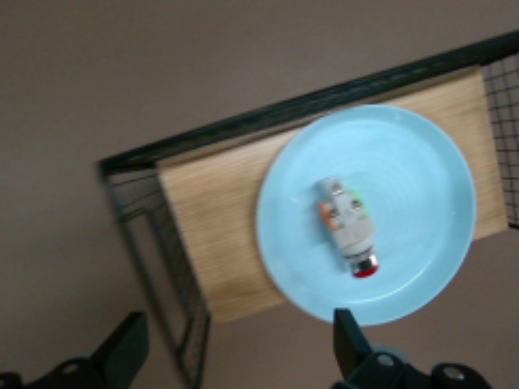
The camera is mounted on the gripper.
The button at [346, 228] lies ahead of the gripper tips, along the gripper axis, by 8.8 centimeters.
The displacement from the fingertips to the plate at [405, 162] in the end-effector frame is 13.2 centimeters to the right, 8.3 centimeters up and 10.9 centimeters forward.
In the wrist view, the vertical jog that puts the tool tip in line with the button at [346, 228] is 3.0 centimeters up.
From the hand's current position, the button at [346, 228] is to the right.
